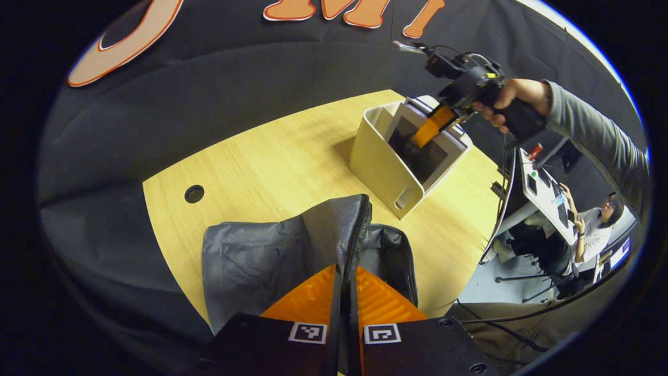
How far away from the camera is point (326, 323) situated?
0.239 feet

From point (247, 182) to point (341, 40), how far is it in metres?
0.515

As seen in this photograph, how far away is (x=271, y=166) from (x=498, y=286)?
5.404 feet

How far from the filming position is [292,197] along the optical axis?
0.477m

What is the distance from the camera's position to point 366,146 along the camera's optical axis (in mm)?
458

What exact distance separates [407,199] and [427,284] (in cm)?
24.1

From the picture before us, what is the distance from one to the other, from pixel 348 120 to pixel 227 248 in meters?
0.602

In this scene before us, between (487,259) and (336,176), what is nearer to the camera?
(336,176)

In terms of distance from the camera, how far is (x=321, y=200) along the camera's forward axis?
48.6 centimetres

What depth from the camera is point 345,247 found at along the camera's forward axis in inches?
5.57

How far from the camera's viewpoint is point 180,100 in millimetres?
323

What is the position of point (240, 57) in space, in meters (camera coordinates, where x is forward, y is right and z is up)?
(0.333, -0.213, 0.327)

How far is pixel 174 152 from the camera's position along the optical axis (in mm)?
429

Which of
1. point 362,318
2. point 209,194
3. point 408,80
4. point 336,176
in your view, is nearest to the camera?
point 362,318

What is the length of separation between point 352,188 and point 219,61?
48.1 cm

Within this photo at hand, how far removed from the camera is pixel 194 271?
32.1 centimetres

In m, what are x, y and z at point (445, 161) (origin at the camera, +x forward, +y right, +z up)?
(0.349, 0.214, 0.059)

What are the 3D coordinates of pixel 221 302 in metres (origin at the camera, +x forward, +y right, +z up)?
(0.281, -0.210, -0.238)

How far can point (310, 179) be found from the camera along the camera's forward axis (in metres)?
0.519

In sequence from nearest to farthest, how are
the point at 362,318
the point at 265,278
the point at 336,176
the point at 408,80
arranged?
1. the point at 362,318
2. the point at 265,278
3. the point at 336,176
4. the point at 408,80

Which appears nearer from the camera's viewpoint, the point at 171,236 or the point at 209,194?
the point at 171,236

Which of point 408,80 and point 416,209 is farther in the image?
point 408,80

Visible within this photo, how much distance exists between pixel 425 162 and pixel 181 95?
1.857ft
